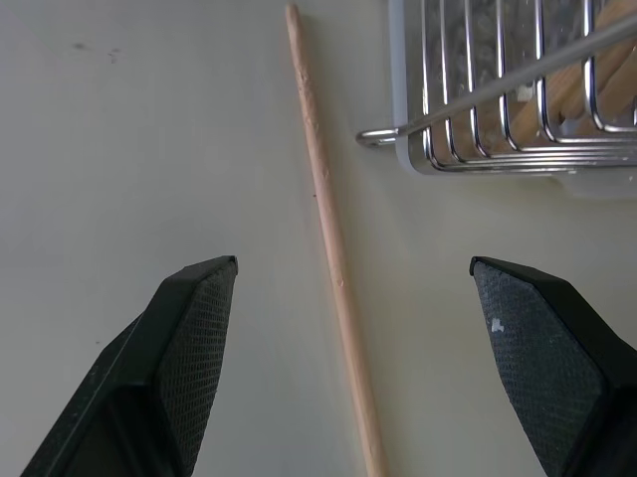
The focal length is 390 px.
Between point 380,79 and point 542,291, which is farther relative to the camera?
point 380,79

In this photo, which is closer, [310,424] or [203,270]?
[203,270]

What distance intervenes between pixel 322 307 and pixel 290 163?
0.05m

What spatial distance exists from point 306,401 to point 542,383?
0.09m

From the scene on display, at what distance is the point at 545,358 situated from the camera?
71 millimetres

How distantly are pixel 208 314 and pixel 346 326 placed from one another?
68mm

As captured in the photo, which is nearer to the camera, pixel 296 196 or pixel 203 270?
pixel 203 270

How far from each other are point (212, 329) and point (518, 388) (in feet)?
0.21

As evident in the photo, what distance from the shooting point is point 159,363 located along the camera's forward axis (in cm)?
6.1

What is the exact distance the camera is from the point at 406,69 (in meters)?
0.14

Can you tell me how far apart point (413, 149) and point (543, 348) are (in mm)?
92

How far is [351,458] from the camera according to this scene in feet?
0.47

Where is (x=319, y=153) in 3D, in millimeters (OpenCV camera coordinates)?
(1, -31, 139)

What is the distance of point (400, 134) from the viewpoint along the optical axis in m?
0.14

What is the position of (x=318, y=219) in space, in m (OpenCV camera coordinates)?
(0.000, -0.007, 0.141)

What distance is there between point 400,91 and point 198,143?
0.244ft

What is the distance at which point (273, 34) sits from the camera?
0.446 ft

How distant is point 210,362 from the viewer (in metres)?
0.08

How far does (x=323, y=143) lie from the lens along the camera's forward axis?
14.0 cm

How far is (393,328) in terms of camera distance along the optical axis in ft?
0.48

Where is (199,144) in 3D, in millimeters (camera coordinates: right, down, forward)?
(-39, -32, 130)
